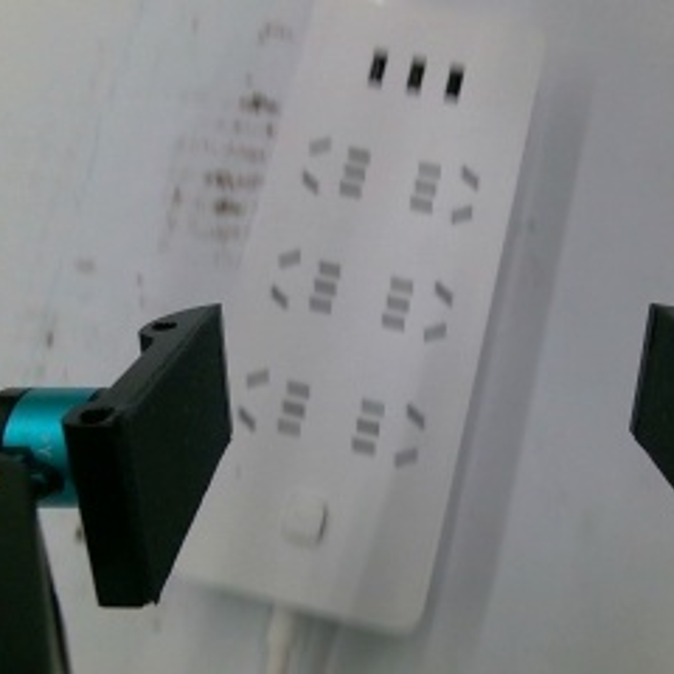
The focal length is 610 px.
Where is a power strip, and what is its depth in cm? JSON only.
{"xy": [360, 307], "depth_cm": 20.6}
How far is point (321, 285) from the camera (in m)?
0.207
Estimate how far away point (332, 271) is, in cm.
20.8
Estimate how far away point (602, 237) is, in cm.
23.6
